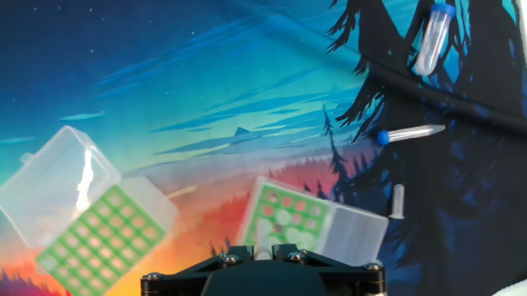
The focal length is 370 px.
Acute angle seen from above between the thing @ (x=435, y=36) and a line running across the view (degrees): 77
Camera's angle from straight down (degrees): 5
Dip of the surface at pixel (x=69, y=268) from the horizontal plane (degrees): 2
